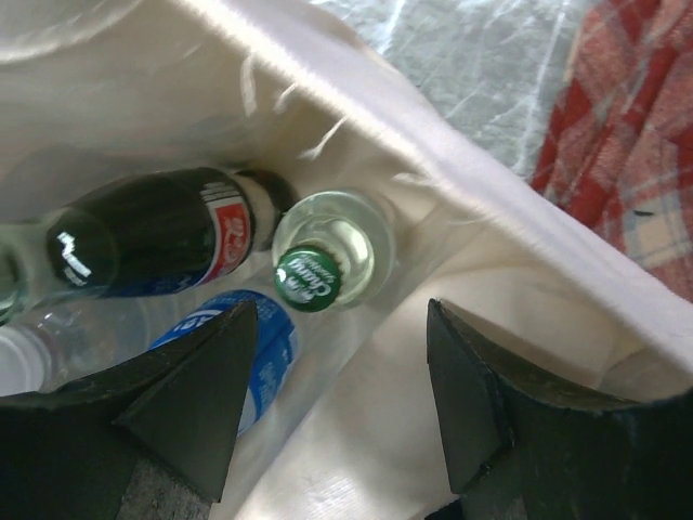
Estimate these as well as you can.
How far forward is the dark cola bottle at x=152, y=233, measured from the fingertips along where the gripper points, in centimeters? I'd say 2.8 centimeters.
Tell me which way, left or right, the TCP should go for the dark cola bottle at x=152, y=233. For the dark cola bottle at x=152, y=233, it's left.
